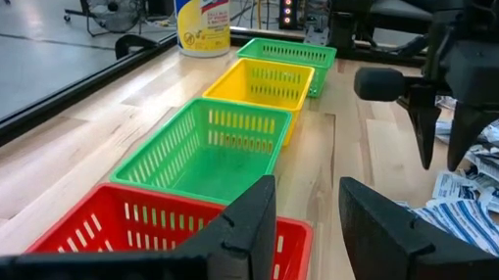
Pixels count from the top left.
Getting the TCP in line with the red basket seen at 124,218 takes 126 mm left and 84 mm down.
From the end effector fingertips to the green tray seen at 210,154 it is 270 mm.
The fingertips would draw even with the red basket seen at 124,218 after a forward move of 102 mm.
